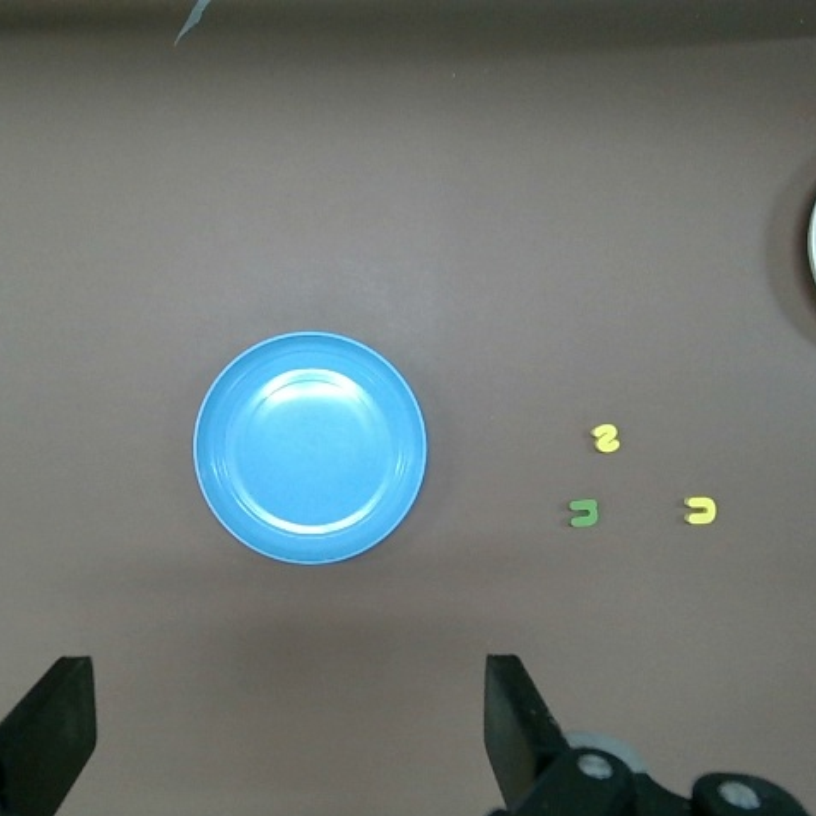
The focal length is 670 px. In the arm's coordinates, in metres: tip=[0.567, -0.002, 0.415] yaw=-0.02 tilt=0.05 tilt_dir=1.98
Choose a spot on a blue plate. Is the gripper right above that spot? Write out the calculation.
Blue plate: pixel (310, 450)
Where the gripper would land: (333, 469)
Gap right in the image: about -0.020 m
Gap up in the image: about 0.017 m
Image right, in the arm's axes = (cos(yaw), sin(yaw)) = (cos(-0.02), sin(-0.02)) = (1.000, -0.020)
Image up, in the arm's axes = (-sin(yaw), cos(yaw)) = (0.020, 1.000)
Move = gap right * image right + gap up * image up = -0.020 * (1.000, -0.020) + 0.017 * (0.020, 1.000) = (-0.020, 0.017) m
Goal = tip + move = (0.567, -0.002) + (-0.020, 0.017) = (0.547, 0.015) m
Length of the move = sqrt((-0.020)^2 + 0.017^2) = 0.026 m
Lined up (within 0.02 m)? 0.026 >= 0.02, so no
